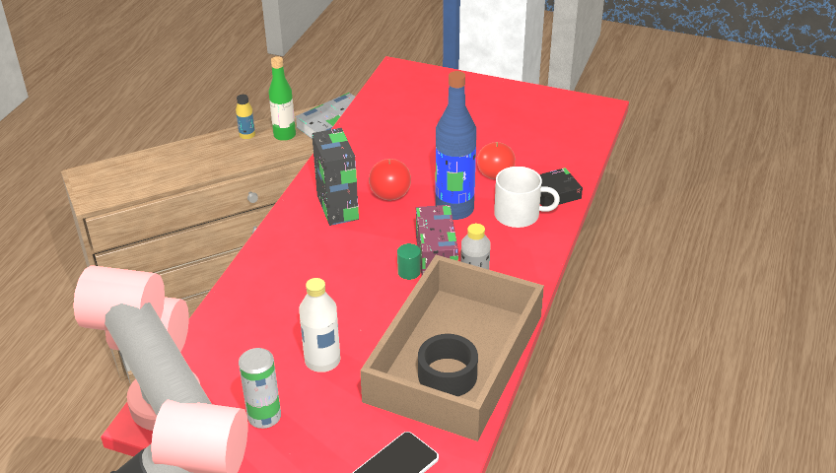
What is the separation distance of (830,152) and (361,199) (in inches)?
91.86

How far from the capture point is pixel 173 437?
4.387 feet

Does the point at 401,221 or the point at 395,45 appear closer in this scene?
the point at 401,221

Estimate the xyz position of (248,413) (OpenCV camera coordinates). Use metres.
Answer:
(-0.263, 0.276, 1.696)

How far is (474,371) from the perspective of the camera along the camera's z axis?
174.8 cm

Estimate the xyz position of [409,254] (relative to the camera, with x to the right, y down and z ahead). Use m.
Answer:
(-0.015, 0.033, 1.947)

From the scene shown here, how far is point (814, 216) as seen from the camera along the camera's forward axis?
3.59 m

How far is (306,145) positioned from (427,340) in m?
1.22

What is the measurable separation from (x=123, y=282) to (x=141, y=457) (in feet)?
0.82

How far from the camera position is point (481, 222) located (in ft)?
6.88

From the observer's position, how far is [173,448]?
133.7 centimetres

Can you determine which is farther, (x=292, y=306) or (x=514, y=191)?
(x=514, y=191)

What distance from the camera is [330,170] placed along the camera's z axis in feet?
6.59

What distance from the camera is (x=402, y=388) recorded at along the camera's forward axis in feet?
5.53

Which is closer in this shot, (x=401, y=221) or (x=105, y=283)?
(x=105, y=283)

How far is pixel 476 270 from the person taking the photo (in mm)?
1878

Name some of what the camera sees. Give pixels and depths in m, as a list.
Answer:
- can [259,387]: 1.645 m
- bottle [476,247]: 1.912 m

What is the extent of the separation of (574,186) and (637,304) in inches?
48.63
